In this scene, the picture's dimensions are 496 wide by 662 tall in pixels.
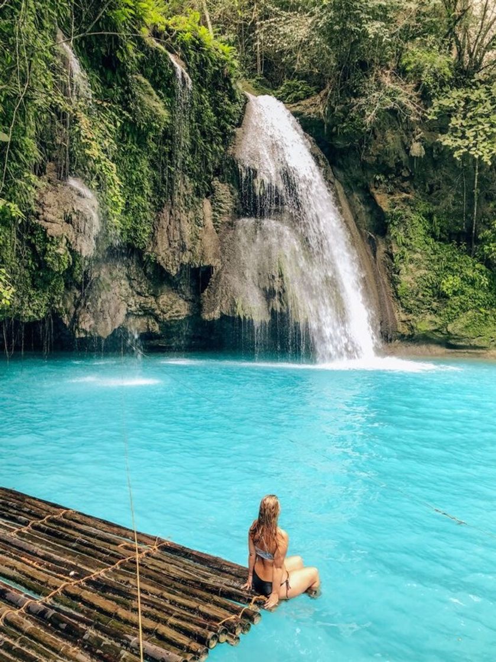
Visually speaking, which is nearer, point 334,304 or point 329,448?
point 329,448

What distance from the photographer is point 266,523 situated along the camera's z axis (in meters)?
3.56

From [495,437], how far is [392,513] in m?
3.10

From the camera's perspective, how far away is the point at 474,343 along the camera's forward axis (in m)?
15.7

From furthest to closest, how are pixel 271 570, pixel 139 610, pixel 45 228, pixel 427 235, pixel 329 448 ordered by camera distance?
pixel 427 235, pixel 45 228, pixel 329 448, pixel 271 570, pixel 139 610

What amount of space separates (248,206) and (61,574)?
40.9 feet

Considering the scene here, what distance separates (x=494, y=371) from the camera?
515 inches

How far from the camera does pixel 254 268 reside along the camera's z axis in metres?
14.3

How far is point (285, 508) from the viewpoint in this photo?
538cm

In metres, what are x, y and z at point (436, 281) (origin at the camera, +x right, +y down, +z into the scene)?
(5.63, -1.47, 16.27)

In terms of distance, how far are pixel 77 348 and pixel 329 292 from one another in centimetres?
700

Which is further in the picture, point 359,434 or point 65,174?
point 65,174

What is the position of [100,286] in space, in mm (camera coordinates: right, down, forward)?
(-3495, -1046, 12930)

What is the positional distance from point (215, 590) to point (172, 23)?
1325 centimetres

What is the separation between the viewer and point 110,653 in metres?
2.81

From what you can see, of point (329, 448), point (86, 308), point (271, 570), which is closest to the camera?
point (271, 570)

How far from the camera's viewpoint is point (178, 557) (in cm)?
395

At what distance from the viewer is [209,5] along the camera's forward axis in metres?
18.9

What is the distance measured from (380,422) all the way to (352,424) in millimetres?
445

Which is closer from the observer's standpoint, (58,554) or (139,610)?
(139,610)

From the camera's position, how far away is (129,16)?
36.8 feet

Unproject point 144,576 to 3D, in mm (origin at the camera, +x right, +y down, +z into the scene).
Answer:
(-678, 1609, 3568)

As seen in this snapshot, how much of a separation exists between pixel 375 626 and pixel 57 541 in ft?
7.54
